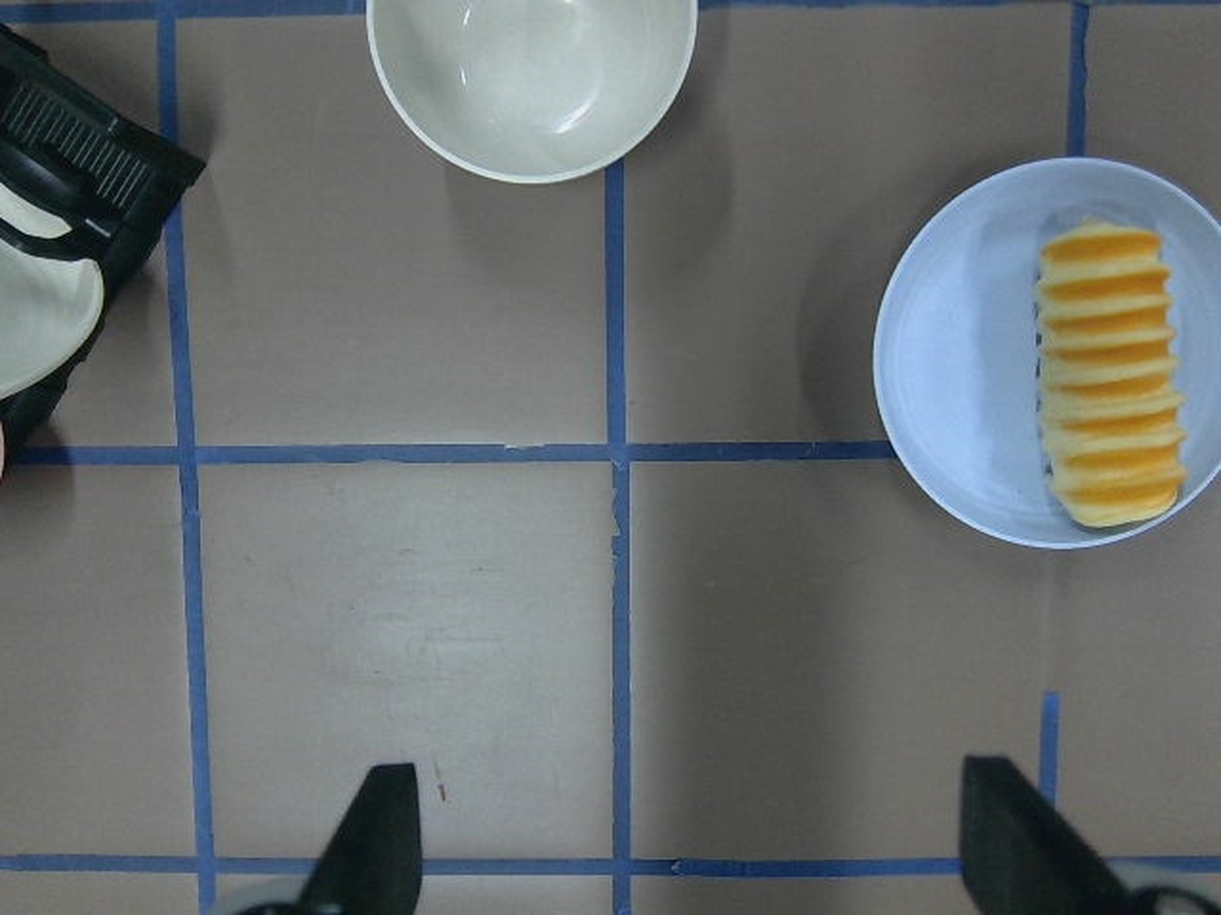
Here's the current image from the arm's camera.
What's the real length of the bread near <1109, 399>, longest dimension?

approx. 5.9 in

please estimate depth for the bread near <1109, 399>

approx. 17.0 in

